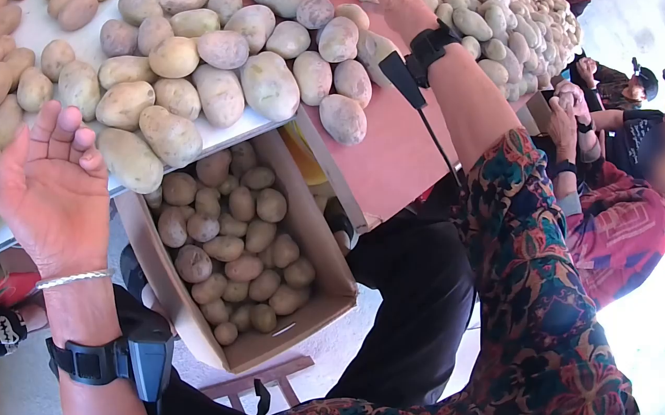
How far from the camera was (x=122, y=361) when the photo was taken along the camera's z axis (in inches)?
7.45

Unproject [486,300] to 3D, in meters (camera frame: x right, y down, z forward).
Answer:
(0.134, 0.081, 0.242)

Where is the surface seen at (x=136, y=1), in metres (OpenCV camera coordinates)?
(-0.254, -0.278, 0.303)

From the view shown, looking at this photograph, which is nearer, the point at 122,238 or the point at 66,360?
the point at 66,360

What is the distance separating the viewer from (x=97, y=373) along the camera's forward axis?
16.6cm

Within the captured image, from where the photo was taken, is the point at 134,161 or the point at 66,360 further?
the point at 134,161

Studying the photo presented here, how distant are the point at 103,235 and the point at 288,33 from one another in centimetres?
34.0

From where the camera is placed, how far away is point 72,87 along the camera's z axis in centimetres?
25.4

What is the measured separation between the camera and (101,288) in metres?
0.186

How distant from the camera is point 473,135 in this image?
0.888 feet

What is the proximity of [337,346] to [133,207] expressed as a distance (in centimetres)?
62.7

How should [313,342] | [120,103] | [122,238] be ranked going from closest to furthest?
1. [120,103]
2. [122,238]
3. [313,342]

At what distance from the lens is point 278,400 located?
66.4 cm

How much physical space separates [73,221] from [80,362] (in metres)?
0.109

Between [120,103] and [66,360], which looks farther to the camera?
[120,103]

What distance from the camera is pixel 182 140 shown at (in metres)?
0.301

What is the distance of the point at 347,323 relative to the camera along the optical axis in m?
0.835

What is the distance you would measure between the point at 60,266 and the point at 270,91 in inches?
11.49

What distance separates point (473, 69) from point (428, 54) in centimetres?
4.9

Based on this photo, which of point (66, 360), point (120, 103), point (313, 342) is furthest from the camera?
point (313, 342)

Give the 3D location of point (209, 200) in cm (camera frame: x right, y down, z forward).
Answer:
(-24.2, -1.0, 60.0)

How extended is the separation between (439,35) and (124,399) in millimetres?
443

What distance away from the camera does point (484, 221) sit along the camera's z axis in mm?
267
